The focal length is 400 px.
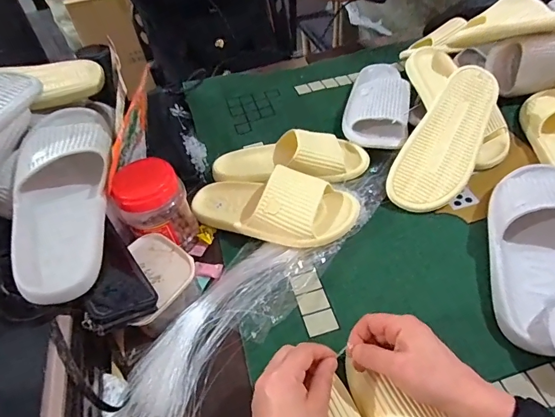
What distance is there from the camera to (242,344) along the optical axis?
49.8 centimetres

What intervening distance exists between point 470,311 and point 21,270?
526mm

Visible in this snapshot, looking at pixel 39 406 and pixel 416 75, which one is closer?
pixel 39 406

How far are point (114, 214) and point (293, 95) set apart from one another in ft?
1.547

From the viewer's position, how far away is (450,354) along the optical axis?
36.8 cm

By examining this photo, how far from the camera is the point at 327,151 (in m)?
0.652

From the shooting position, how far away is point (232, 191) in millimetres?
644

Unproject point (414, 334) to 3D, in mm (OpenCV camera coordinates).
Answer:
(130, 119, 375)

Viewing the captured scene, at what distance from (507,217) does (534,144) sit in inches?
8.81

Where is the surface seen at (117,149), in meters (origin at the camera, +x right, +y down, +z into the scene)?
(-0.194, -0.071, 0.483)

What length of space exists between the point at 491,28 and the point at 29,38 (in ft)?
3.995

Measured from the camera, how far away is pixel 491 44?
733 mm

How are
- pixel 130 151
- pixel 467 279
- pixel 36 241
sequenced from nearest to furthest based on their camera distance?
1. pixel 36 241
2. pixel 467 279
3. pixel 130 151

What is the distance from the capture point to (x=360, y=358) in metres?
0.394

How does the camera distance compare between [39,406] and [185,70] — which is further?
[185,70]

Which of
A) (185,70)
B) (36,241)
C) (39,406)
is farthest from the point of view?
(185,70)

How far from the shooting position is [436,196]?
598 millimetres

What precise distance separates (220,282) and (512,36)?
63.3cm

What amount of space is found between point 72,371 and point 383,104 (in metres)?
0.607

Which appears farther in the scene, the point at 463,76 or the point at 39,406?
the point at 463,76

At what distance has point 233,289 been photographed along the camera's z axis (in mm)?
538

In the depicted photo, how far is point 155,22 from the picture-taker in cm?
100.6

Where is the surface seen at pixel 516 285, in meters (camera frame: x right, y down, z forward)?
(0.295, 0.094, 0.489)
